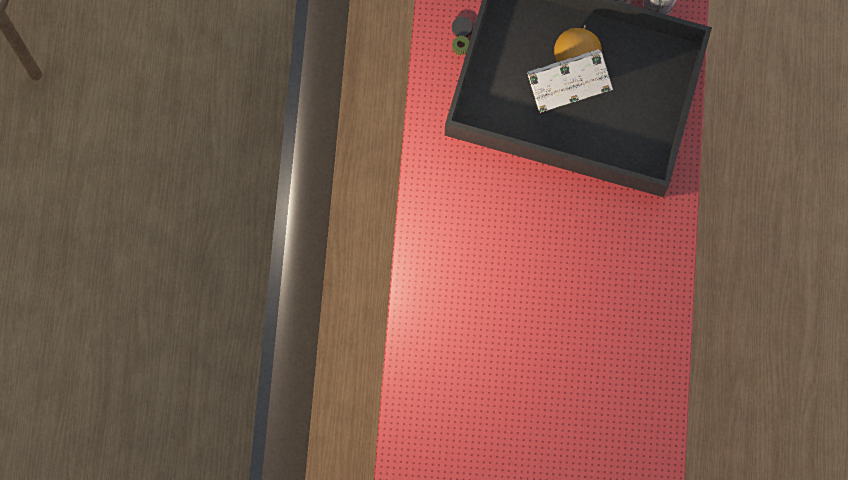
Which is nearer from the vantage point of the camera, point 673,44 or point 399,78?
point 673,44

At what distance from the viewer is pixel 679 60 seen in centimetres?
349.2

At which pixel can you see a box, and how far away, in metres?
(569, 80), 3.353 metres

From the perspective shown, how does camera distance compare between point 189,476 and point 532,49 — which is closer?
point 532,49

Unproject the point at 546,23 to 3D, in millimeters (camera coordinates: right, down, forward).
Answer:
(219, -387, 3506)

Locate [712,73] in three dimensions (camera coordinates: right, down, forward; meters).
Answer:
(0.641, -0.370, 4.360)

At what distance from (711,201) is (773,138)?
0.661ft

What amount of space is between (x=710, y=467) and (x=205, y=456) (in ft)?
3.519

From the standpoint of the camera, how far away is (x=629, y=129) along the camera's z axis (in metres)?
3.464

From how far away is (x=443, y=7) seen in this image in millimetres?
3514

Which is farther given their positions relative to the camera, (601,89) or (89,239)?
(89,239)

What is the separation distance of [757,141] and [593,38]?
3.318 ft

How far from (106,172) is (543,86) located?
131.0 centimetres

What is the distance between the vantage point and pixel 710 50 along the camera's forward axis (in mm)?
4371

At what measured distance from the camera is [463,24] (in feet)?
11.466

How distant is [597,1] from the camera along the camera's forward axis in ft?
11.302

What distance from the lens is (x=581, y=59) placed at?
131.74 inches

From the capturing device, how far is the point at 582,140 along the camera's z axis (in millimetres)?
3459

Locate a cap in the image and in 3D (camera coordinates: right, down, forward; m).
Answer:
[462,26], at (0.069, -0.380, 3.494)
